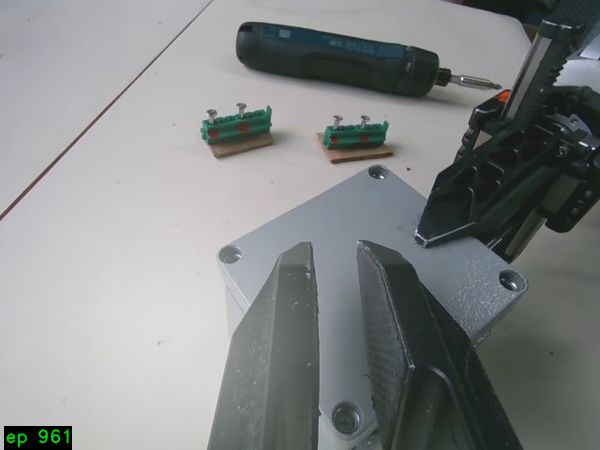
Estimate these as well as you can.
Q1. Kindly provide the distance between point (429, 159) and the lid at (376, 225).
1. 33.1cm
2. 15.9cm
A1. 2. 15.9cm

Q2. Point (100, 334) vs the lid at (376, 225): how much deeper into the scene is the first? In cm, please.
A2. 2.1cm

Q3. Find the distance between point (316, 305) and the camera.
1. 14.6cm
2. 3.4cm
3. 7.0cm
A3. 3. 7.0cm

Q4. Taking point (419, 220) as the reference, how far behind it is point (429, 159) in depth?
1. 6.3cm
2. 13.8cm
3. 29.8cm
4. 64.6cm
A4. 2. 13.8cm

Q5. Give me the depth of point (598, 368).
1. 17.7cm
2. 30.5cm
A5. 1. 17.7cm

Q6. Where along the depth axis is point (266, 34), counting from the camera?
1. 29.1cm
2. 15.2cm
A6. 1. 29.1cm

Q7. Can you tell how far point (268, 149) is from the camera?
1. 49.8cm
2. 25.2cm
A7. 2. 25.2cm

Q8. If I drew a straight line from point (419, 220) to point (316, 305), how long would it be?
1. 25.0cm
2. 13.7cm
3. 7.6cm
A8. 3. 7.6cm

